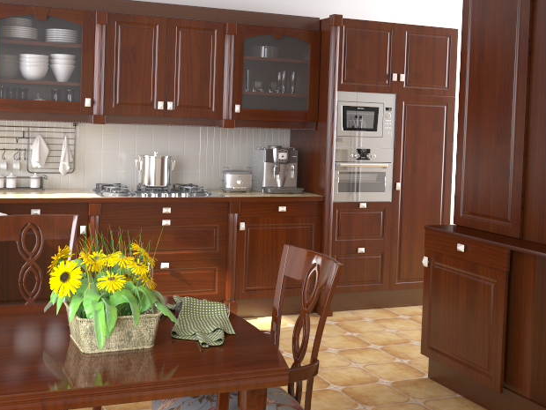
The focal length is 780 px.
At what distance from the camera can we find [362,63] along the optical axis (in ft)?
17.5

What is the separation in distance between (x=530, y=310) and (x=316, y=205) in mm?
2098

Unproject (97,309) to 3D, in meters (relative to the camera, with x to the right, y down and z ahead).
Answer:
(-0.39, 0.23, 1.76)

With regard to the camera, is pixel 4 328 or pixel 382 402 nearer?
pixel 4 328

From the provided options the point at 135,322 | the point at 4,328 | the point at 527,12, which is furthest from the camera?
the point at 527,12

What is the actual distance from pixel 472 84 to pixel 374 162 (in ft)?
5.33

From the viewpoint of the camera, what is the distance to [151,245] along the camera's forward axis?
16.0 ft

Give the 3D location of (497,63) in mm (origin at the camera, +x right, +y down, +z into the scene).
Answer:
(1084, -687, 3741)

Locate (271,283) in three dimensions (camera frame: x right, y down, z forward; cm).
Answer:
(-1, 52, 524)

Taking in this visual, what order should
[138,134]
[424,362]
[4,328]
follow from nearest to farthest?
[4,328] → [424,362] → [138,134]

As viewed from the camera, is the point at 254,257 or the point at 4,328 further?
the point at 254,257

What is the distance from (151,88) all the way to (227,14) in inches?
28.1

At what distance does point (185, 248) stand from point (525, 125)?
7.56 feet

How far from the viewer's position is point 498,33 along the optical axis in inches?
147

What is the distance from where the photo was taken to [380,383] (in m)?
4.03

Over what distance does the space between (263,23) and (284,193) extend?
3.81ft

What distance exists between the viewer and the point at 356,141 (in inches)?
212

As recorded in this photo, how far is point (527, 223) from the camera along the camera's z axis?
362cm

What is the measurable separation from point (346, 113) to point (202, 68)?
3.44 feet

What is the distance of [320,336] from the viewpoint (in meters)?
2.05

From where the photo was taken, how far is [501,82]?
12.2 ft

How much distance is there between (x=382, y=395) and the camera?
12.6 ft
